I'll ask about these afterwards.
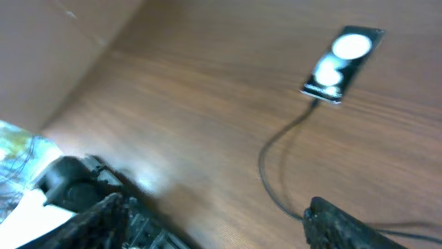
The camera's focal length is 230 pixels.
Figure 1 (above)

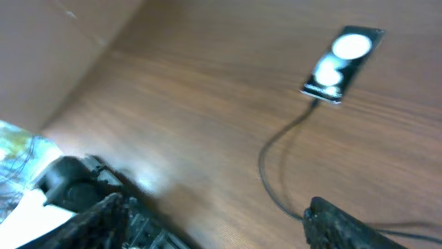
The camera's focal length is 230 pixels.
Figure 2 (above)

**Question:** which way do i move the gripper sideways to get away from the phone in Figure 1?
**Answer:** left

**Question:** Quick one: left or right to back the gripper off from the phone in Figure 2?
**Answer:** left

